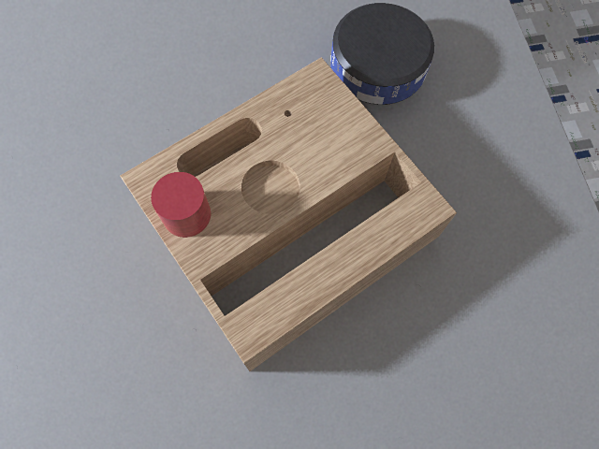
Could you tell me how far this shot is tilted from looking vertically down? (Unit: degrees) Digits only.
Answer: 21
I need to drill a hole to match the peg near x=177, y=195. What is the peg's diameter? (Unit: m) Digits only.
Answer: 0.03
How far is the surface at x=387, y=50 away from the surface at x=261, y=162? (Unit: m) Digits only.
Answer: 0.15
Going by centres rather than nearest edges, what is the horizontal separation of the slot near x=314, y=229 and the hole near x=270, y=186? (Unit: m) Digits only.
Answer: 0.04
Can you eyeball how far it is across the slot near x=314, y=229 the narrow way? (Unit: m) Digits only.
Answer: 0.03
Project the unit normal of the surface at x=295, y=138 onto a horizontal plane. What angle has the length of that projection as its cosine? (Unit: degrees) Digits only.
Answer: 90
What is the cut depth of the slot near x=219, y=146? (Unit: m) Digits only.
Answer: 0.04
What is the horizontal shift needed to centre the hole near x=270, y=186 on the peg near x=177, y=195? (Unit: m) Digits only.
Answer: 0.06
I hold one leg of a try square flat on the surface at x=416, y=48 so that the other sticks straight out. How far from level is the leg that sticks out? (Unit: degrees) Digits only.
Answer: 90
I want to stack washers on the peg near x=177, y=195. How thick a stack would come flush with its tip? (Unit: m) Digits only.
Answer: 0.03
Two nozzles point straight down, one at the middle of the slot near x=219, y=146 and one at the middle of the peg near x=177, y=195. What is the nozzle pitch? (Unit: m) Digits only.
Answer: 0.06
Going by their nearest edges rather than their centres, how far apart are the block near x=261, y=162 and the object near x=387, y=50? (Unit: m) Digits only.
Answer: 0.02
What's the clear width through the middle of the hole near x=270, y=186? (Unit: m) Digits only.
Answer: 0.04
